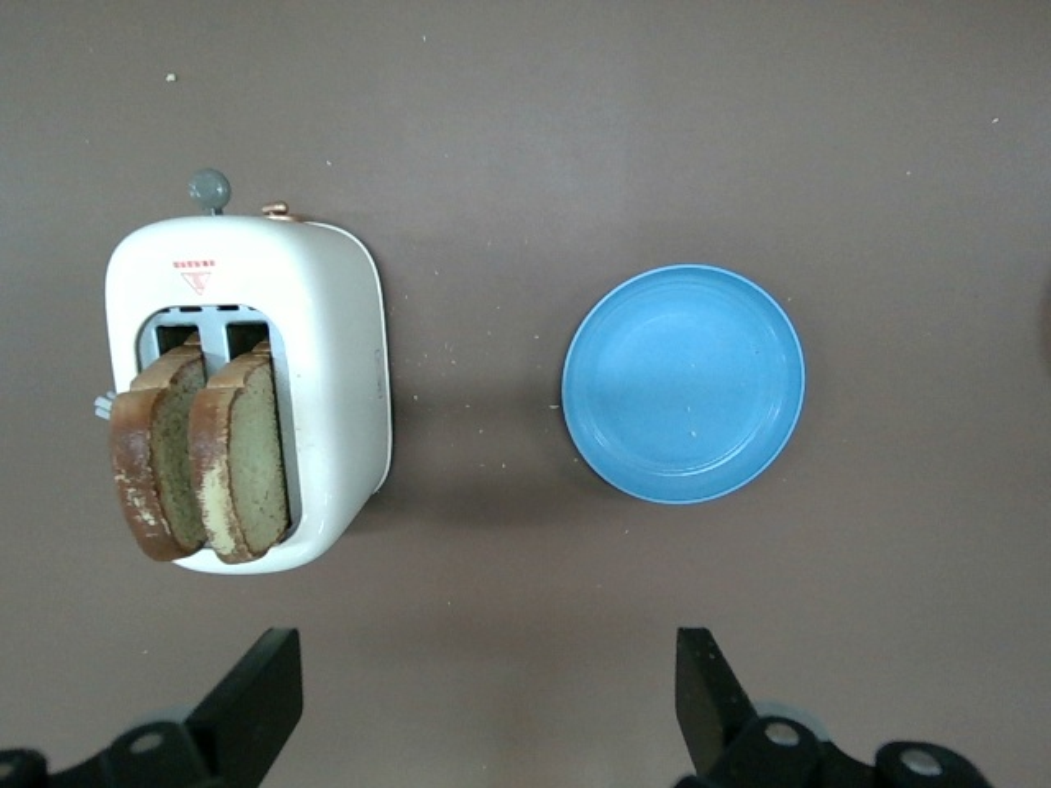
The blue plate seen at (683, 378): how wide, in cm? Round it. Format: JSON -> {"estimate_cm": 20}
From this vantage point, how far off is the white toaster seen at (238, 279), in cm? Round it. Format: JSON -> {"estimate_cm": 36}
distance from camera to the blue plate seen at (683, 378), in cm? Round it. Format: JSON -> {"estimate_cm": 53}
